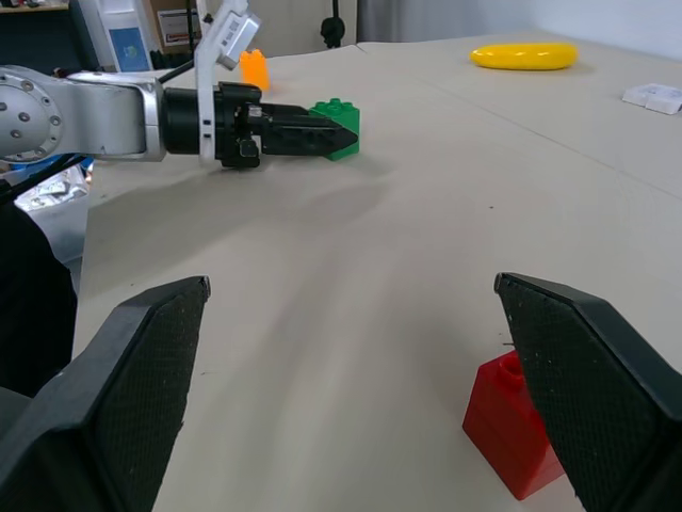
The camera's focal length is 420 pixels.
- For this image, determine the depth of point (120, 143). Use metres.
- roughly 0.294 m
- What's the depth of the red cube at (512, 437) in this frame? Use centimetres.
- roughly 13.6 cm
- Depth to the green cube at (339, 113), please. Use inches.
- roughly 13.8 in
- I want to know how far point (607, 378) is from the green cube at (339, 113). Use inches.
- roughly 12.6 in
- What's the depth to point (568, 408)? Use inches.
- roughly 2.9 in
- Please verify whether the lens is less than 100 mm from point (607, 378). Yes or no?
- yes
